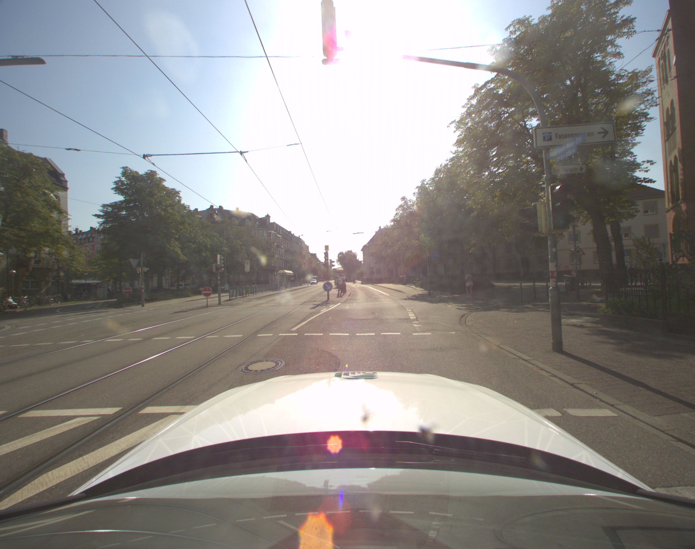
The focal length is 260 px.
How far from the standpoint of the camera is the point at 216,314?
496 inches

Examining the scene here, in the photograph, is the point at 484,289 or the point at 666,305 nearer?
the point at 666,305

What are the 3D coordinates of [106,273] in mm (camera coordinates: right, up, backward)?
(-37054, 4, -39249)

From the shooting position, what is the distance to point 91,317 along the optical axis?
14509 mm

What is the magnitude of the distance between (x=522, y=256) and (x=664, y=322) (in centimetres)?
3986

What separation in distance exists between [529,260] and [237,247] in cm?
4967

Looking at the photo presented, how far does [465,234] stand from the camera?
78.7 feet

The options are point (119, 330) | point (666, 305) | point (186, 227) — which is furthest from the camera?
point (186, 227)

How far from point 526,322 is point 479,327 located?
4.76 feet

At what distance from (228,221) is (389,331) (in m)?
47.2

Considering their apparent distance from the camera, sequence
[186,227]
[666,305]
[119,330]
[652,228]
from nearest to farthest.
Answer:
1. [666,305]
2. [119,330]
3. [186,227]
4. [652,228]

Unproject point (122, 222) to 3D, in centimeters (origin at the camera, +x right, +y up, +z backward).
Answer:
(-2227, 484, -2523)

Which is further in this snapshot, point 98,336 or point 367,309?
point 367,309

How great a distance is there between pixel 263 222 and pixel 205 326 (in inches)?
2622

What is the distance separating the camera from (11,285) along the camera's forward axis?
96.4ft

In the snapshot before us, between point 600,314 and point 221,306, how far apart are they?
17.9m

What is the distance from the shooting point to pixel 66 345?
7118 mm

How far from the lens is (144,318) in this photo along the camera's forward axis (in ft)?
41.3

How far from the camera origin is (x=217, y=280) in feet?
57.3

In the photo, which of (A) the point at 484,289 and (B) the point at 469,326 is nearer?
(B) the point at 469,326

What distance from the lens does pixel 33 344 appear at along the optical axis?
7547 millimetres

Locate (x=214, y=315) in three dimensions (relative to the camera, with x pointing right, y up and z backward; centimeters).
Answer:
(-648, -195, -1221)

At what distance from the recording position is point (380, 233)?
76.0 meters
